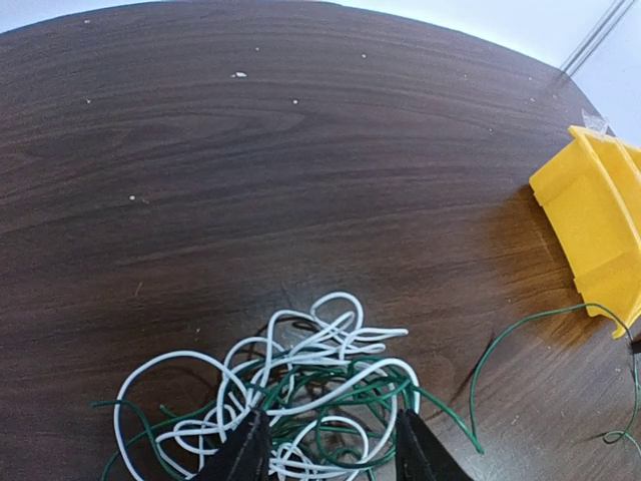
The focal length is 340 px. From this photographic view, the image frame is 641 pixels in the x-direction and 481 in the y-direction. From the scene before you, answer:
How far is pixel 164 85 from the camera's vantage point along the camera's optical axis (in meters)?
0.223

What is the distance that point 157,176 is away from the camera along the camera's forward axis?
0.618 ft

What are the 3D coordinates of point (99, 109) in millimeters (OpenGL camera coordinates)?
(-172, 106, -198)

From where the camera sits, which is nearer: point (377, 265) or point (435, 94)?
point (377, 265)

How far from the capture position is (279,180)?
0.211 metres

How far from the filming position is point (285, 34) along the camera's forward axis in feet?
0.970

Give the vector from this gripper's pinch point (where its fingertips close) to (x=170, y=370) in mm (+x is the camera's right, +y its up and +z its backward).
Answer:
(-78, -5, -52)

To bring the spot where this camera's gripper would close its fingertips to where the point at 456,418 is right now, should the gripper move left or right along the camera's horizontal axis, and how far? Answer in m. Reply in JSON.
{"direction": "right", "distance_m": 0.073}

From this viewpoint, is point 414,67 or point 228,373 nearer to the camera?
point 228,373

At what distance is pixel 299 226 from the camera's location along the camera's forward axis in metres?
0.200

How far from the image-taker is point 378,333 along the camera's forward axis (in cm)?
18.4

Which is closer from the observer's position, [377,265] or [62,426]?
[62,426]

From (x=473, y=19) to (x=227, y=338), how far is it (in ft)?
2.012

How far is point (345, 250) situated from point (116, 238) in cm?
13.4

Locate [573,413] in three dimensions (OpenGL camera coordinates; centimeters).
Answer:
(18.9, -12.5, -19.3)

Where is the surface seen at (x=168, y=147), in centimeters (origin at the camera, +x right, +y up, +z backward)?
(-10.6, 6.8, -20.0)

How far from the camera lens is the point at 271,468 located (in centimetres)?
12.9

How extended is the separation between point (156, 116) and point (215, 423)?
203 millimetres

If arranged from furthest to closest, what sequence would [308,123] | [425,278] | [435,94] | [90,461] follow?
[435,94]
[308,123]
[425,278]
[90,461]

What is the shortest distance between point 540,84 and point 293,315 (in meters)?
0.569

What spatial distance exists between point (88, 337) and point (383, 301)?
16.4 centimetres

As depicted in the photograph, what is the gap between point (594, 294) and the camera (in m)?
0.232

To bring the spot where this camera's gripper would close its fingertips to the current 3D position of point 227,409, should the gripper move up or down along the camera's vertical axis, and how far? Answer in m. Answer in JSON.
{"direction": "down", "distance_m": 0.021}

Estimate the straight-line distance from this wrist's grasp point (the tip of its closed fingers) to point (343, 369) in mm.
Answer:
56

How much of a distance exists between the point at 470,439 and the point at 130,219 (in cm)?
23.7

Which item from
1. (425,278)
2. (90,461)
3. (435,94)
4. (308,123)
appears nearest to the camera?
(90,461)

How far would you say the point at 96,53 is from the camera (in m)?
0.223
